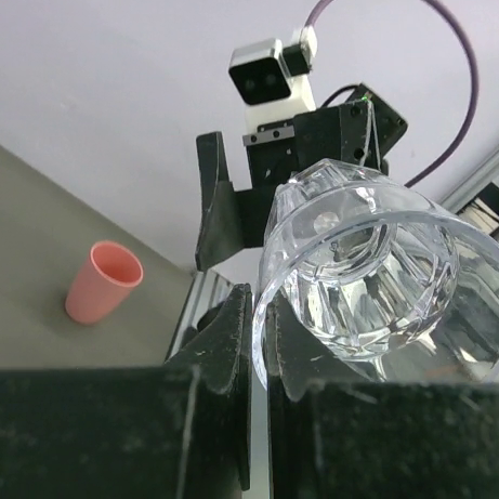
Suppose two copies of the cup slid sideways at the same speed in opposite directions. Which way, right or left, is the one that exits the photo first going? left
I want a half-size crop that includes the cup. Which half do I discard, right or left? right
